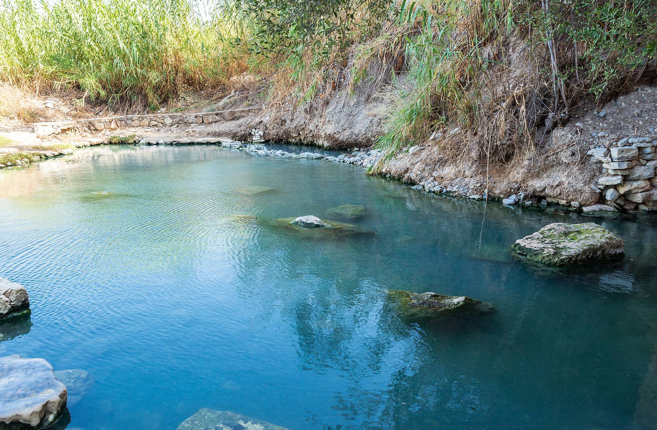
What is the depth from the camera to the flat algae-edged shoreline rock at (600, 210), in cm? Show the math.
Edge pixels: (582, 211), (619, 212)
Actual size across the view: about 39.9 cm
Apparent size = sqrt((619 - 582)^2 + (212 - 211)^2) = 37 px
Focal length: about 450 px
Distance = focal length * actual size / apparent size = 450 * 39.9 / 37 = 485.3 cm
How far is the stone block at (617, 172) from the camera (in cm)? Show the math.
Edge pixels: (606, 170), (631, 170)
Actual size across the view: about 24.7 cm
Apparent size = 631 - 606 = 25 px
Distance = focal length * actual size / apparent size = 450 * 24.7 / 25 = 444.6 cm
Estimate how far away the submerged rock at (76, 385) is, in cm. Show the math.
Edge pixels: (56, 378), (94, 378)
Actual size across the view: about 19.0 cm
Apparent size = 94 - 56 = 38 px
Distance = focal length * actual size / apparent size = 450 * 19.0 / 38 = 225.0 cm
